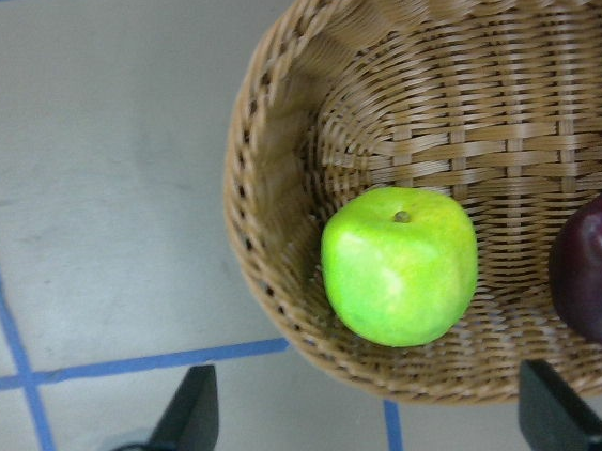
Q: If this photo were printed as a transparency, would the green apple appear on the left or right when viewed face-down?
A: Left
Q: To get rid of the part of the basket at (x=497, y=99) with a single half-width crop, which side should I cut away, left or right?
A: Right
